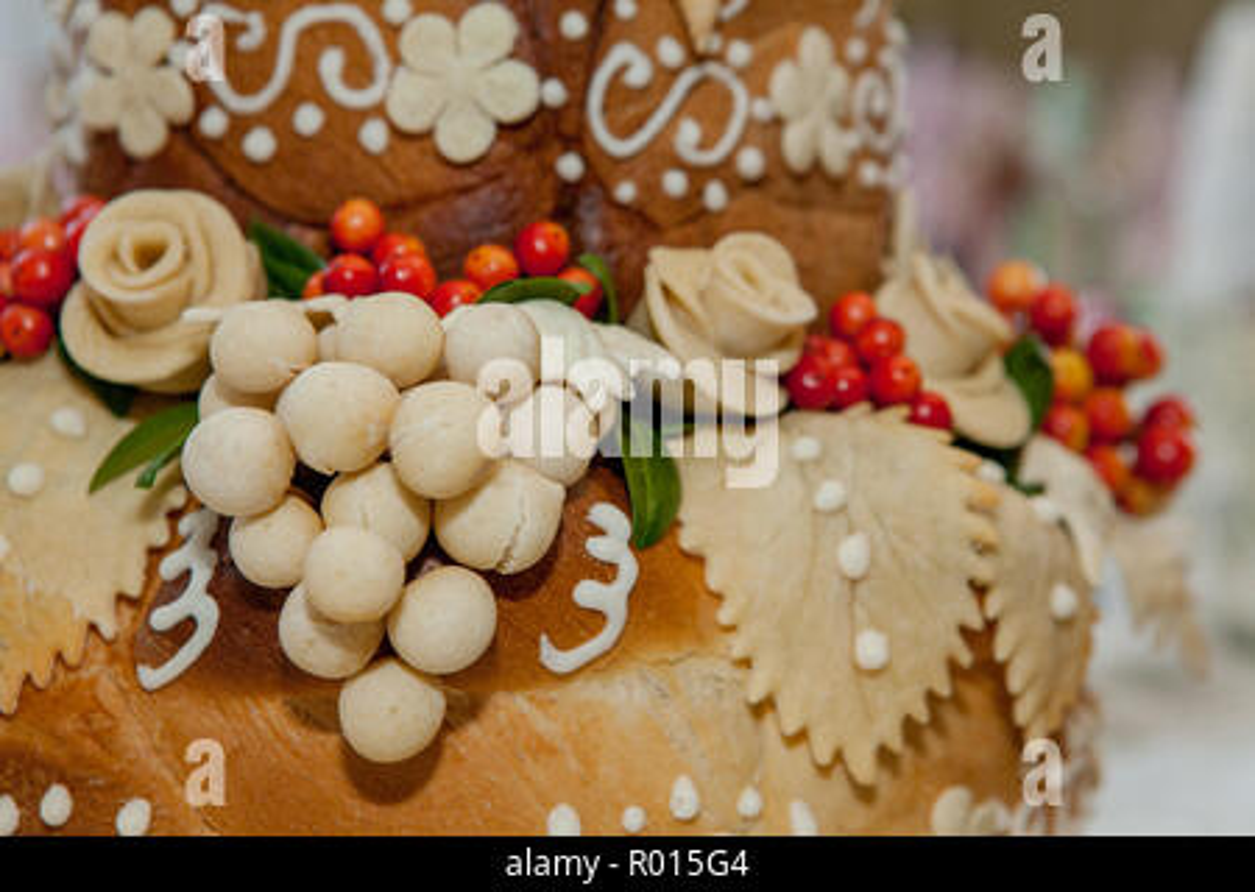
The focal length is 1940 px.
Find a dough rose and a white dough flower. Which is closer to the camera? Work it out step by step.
Dough rose: at (157, 288), depth ≈ 42.3 cm
White dough flower: at (812, 107), depth ≈ 47.2 cm
Comparison: 42.3 < 47.2
Closer to the camera: dough rose
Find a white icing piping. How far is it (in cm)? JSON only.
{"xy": [188, 600], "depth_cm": 41.1}
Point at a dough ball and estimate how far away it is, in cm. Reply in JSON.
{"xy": [503, 519], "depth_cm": 38.9}
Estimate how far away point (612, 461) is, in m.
0.43
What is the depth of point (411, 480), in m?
0.38
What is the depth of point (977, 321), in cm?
48.1
